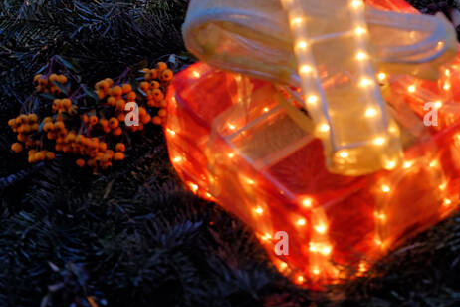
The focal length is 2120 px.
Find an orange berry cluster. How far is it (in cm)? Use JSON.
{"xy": [89, 122], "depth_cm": 155.0}
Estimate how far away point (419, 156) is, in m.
1.448
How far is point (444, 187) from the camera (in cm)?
147.0
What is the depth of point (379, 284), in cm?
143.2
